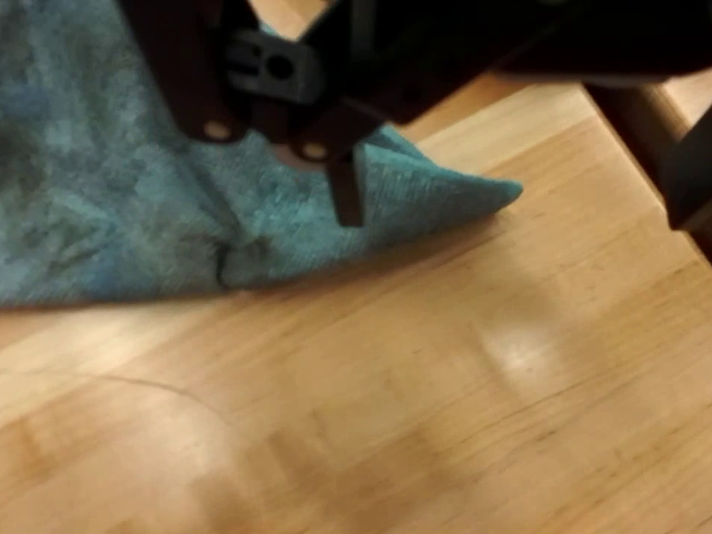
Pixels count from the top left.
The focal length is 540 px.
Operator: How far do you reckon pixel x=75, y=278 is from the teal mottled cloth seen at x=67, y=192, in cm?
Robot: They're about 3.4 cm apart.
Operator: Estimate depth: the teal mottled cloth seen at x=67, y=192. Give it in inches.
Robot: Roughly 8.3 in from the viewpoint.
